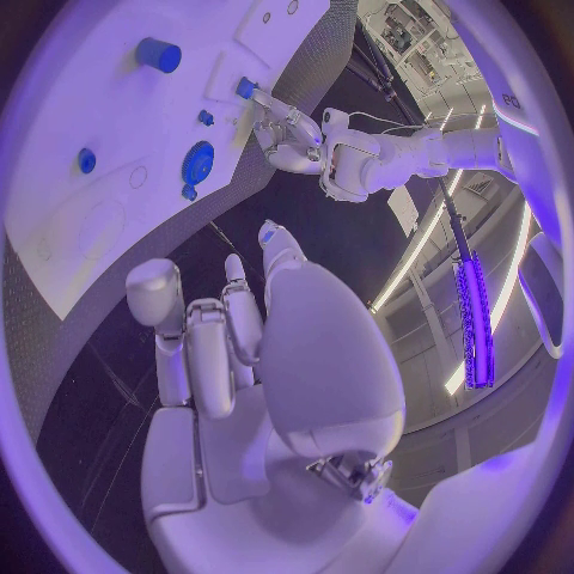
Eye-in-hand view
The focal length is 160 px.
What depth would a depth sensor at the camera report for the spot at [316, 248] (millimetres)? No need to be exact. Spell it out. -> nine hundred seventy-seven millimetres
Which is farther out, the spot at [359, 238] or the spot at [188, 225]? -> the spot at [359, 238]
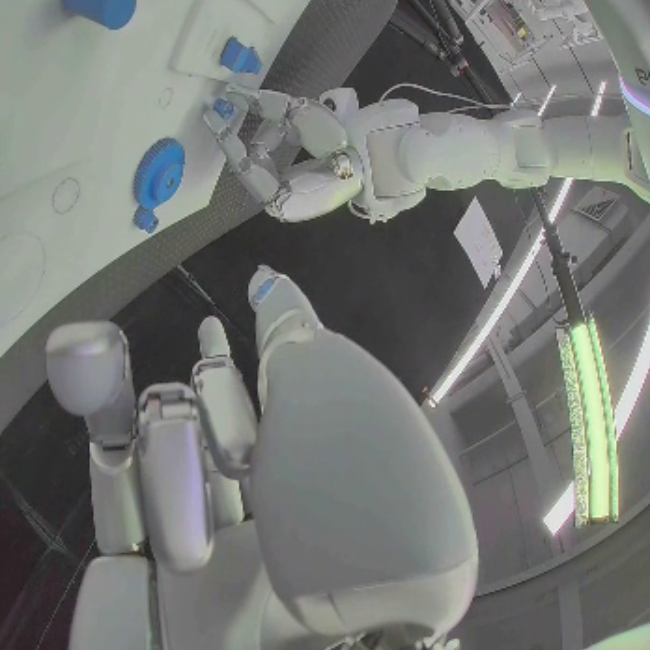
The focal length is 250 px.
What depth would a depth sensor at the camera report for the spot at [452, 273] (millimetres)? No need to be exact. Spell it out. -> one thousand eighty-three millimetres
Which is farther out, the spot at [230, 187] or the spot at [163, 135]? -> the spot at [230, 187]
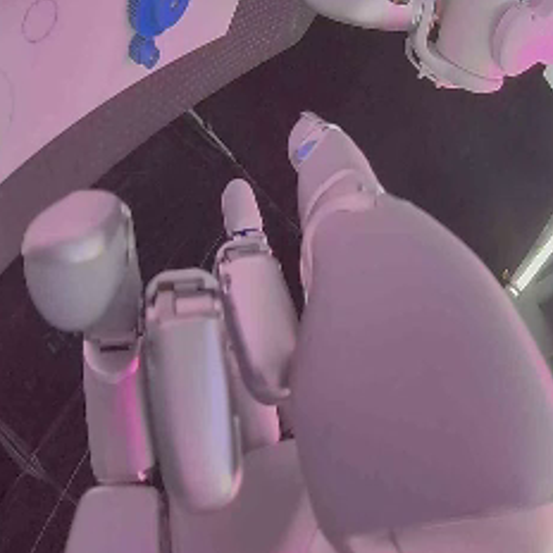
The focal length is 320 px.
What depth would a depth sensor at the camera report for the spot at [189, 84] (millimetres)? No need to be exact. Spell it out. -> three hundred eighty-eight millimetres
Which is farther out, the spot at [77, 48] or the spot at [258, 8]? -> the spot at [258, 8]
